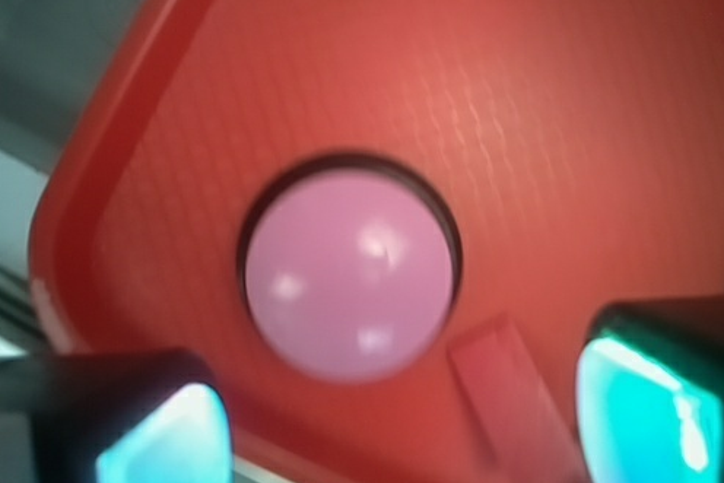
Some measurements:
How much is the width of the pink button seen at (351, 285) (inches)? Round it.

3

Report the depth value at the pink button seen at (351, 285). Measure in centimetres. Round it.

16

